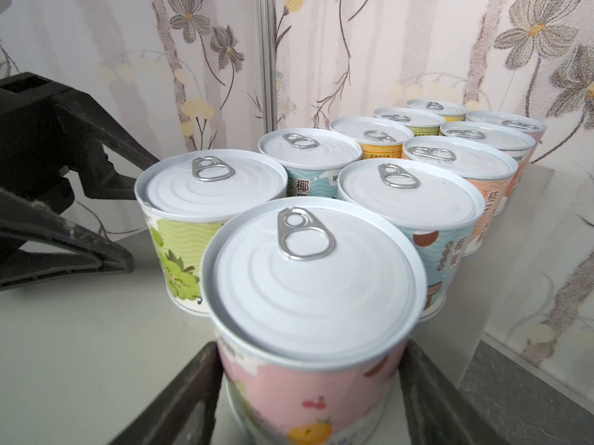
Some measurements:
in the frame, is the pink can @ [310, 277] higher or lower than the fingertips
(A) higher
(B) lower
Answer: (A)
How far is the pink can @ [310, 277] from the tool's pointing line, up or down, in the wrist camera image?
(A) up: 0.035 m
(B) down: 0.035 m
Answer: (A)
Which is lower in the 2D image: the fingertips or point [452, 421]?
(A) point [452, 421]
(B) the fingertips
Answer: (A)
